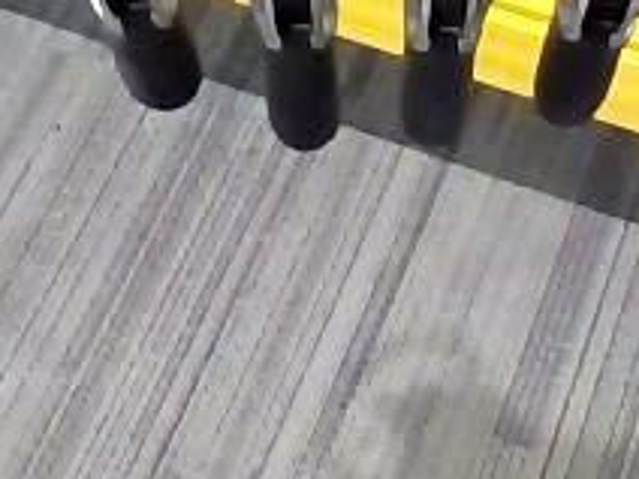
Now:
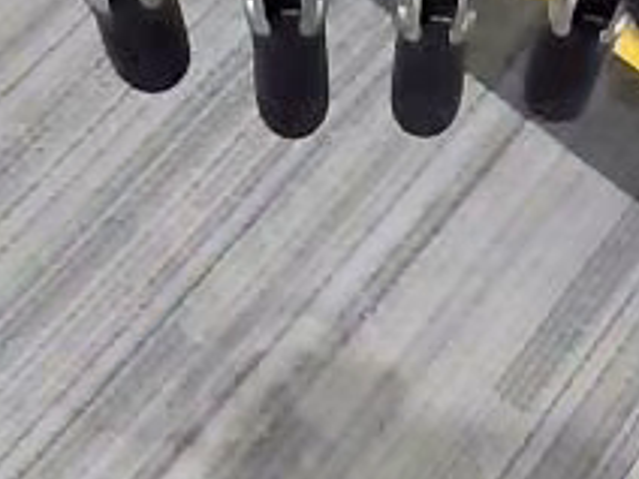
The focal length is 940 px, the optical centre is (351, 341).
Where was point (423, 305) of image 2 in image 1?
[399, 374]
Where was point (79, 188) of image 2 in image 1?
[41, 367]
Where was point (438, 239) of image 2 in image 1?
[395, 305]
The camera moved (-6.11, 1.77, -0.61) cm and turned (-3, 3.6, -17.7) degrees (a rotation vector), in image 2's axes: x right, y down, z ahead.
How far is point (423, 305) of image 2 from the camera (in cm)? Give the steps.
In image 1: (399, 374)
Lens distortion: small
Without the rotation = (399, 374) rotated by (3, -3.6, 17.7) degrees = (336, 329)
Parallax in x = 336 - 423 = -87 px
Pixels from centre = 336 - 351 = -15 px
Depth = (focal length * move right - pixels from centre * move ahead) / parallax = (940 * (-6.11) - (-15) * (-0.61)) / (-87) = (-5743.4 - 9.15) / (-87) = -5752.55 / (-87) = 66.1 cm
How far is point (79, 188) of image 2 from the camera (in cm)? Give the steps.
In image 1: (41, 367)
Lens distortion: small
Without the rotation = (41, 367) rotated by (3, -3.6, 17.7) degrees = (-11, 211)
Parallax in x = -11 - 79 = -90 px
Pixels from centre = -11 - 351 = -362 px
Depth = (focal length * move right - pixels from centre * move ahead) / parallax = (940 * (-6.11) - (-362) * (-0.61)) / (-90) = (-5743.4 - 220.82) / (-90) = -5964.22 / (-90) = 66.3 cm
